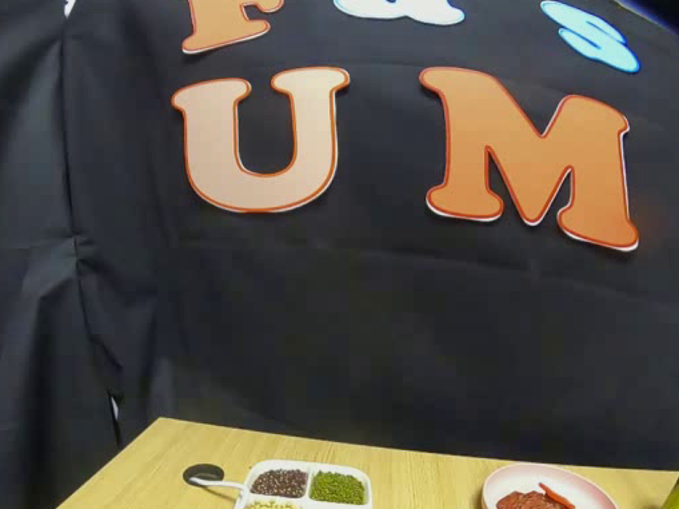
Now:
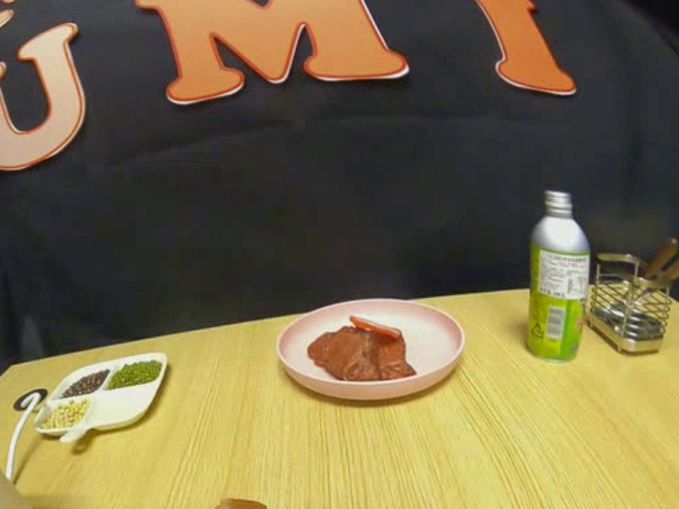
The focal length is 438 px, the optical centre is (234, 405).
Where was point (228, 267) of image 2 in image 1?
[413, 384]
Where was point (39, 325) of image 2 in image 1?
[173, 371]
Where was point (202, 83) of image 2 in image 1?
[464, 199]
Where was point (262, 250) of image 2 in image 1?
[451, 377]
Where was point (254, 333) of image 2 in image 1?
[439, 468]
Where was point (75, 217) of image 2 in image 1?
[276, 283]
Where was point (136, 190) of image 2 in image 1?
[355, 280]
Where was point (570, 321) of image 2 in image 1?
out of view
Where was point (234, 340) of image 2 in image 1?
[420, 467]
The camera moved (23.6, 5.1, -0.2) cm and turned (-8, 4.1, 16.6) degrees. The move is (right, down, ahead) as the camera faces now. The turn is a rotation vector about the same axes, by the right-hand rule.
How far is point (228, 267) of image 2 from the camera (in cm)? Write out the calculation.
Match in image 1: (413, 384)
Lens distortion: too large to triangulate
Depth by eye: about 73.2 cm
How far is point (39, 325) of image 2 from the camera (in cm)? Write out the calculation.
Match in image 1: (173, 371)
Lens distortion: too large to triangulate
Depth by eye: about 93.9 cm
